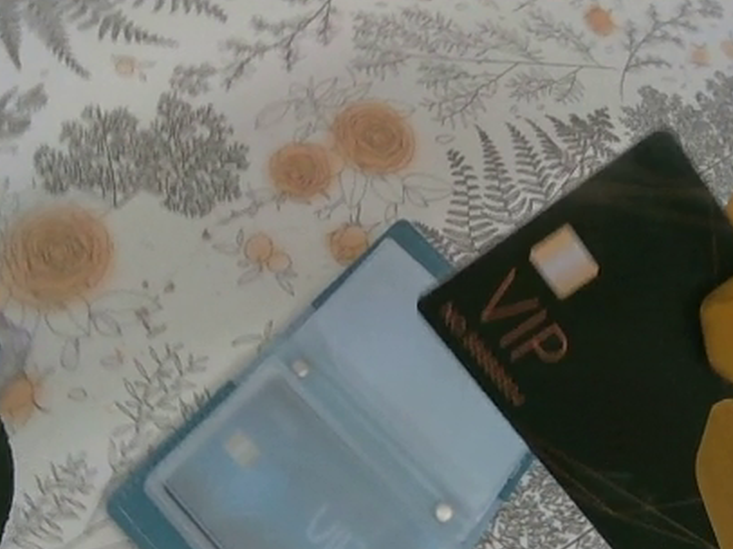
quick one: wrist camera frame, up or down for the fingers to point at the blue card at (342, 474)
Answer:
down
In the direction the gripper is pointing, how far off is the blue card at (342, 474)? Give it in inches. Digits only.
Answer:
4.4
